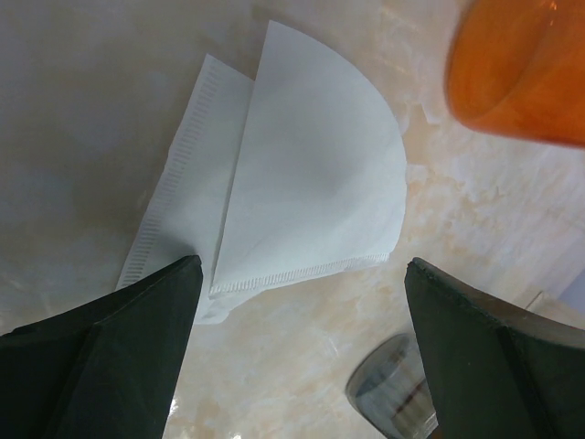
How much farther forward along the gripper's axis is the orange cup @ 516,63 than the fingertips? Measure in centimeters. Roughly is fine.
7

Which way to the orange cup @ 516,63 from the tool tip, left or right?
right

